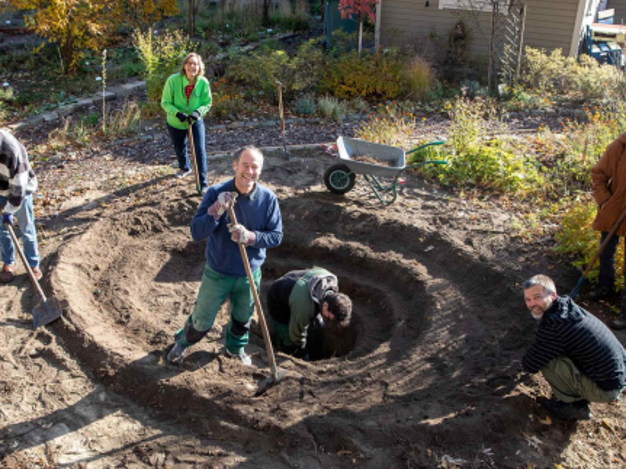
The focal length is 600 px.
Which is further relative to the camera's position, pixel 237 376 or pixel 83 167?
pixel 83 167

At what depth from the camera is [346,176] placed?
769cm

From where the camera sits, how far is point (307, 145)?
9450 millimetres

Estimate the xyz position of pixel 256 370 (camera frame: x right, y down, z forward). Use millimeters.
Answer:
(-483, 1166, 5136)

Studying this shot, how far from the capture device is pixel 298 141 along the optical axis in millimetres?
9773

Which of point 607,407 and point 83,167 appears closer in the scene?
point 607,407

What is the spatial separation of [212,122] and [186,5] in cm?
806

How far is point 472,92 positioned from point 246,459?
973cm

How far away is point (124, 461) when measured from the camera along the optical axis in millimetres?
4225

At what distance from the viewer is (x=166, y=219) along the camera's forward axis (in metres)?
7.48

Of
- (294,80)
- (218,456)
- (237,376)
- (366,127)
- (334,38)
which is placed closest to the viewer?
(218,456)

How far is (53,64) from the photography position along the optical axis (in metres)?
13.2

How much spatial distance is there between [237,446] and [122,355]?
1431 millimetres

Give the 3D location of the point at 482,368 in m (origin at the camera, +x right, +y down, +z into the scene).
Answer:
(1.43, 1.12, 5.04)

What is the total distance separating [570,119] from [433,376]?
7512mm

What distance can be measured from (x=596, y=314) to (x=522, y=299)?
2.18 ft

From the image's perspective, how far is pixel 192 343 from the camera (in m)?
5.06

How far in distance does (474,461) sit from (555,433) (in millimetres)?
700

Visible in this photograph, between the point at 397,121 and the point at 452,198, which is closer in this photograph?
the point at 452,198

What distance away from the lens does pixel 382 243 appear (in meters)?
7.18

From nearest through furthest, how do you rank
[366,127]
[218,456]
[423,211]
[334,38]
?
[218,456]
[423,211]
[366,127]
[334,38]

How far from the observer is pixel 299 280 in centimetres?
564

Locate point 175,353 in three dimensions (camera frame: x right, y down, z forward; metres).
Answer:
(-1.16, 1.01, 5.09)
